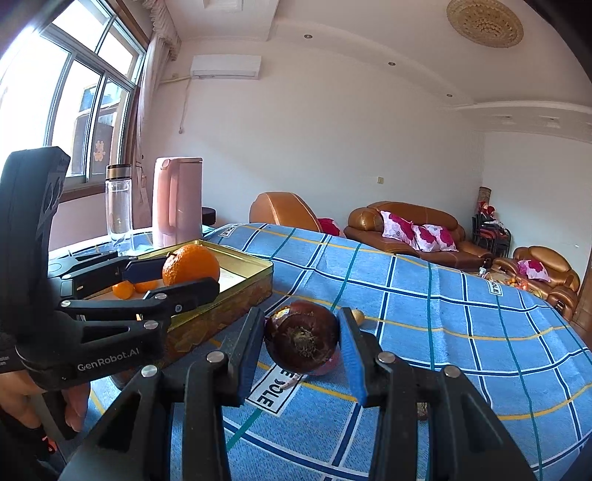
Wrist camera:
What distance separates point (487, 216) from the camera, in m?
2.755 m

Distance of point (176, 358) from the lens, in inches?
7.7 in

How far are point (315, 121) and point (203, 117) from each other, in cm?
129.4 cm

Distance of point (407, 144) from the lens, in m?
2.647 m

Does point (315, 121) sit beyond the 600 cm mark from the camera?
no

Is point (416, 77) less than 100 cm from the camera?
no

